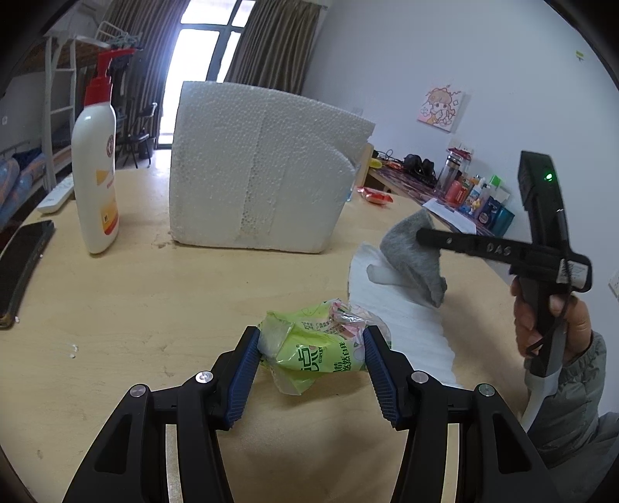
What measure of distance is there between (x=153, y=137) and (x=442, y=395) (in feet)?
12.298

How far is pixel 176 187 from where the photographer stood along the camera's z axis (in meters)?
0.178

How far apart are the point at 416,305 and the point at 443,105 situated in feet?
4.891

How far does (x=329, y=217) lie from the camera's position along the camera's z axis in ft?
0.812

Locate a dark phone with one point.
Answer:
(23, 263)

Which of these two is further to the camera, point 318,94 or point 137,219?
point 318,94

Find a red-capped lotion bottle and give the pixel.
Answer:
(97,166)

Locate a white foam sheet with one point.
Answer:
(406, 317)

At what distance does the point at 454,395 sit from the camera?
6.8 centimetres

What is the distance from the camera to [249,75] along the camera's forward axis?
7.879ft

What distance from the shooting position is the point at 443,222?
2.087ft

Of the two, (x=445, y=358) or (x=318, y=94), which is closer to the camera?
(x=445, y=358)

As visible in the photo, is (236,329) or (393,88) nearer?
(236,329)

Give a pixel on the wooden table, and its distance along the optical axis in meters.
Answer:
[155,294], 0.166 meters

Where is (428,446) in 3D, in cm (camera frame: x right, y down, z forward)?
(3.1, 4.7, 4.5)

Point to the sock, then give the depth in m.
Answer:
(410,251), 0.236 m

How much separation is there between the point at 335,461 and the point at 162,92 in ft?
12.586

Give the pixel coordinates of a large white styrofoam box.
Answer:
(263, 166)

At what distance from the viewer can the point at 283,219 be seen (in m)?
0.234

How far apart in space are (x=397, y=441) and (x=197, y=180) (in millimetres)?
260

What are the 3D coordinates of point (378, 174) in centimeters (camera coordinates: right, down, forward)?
(26.9, -38.3, 88.1)

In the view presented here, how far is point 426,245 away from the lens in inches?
8.76

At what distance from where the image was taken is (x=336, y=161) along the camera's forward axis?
8.11 inches
